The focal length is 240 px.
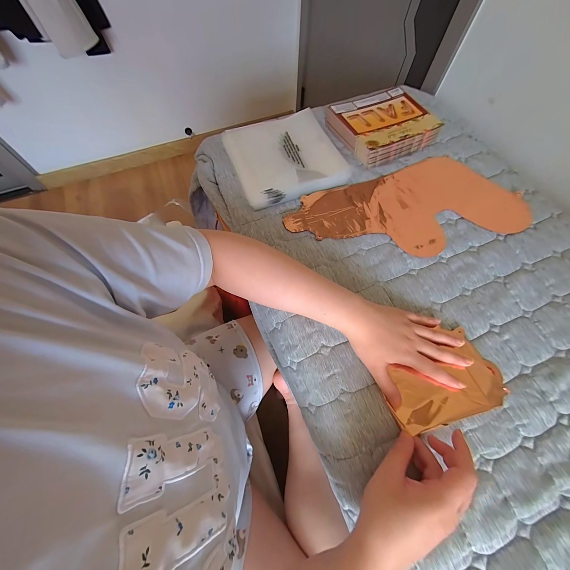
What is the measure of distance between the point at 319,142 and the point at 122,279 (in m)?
0.48

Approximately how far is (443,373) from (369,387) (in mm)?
101

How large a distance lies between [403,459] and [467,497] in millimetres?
57

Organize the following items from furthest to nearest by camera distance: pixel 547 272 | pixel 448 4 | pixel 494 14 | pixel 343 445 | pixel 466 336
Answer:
pixel 448 4, pixel 494 14, pixel 547 272, pixel 466 336, pixel 343 445

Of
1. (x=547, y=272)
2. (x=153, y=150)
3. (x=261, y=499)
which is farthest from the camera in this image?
(x=153, y=150)

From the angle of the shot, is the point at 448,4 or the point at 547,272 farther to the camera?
the point at 448,4

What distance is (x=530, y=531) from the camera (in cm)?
27.1

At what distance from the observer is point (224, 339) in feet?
1.86

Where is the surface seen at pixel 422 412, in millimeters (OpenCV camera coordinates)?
(179, 166, 314)

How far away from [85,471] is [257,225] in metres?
0.38

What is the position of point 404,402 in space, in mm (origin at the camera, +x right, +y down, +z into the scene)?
(159, 156, 321)

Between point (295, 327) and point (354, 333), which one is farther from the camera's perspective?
point (295, 327)

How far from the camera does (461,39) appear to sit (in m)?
0.68

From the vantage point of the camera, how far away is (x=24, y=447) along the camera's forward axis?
0.14 metres

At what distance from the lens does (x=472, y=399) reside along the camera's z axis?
32.0cm

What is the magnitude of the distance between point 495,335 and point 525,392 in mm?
78

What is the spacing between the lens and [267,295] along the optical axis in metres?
0.35

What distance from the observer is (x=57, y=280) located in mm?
193

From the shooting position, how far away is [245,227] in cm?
44.9

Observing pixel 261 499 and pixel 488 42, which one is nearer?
pixel 261 499

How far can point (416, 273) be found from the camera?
0.41 m

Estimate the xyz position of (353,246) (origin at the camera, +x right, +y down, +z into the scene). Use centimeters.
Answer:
(12.2, -6.9, 43.0)

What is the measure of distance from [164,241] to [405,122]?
571 millimetres
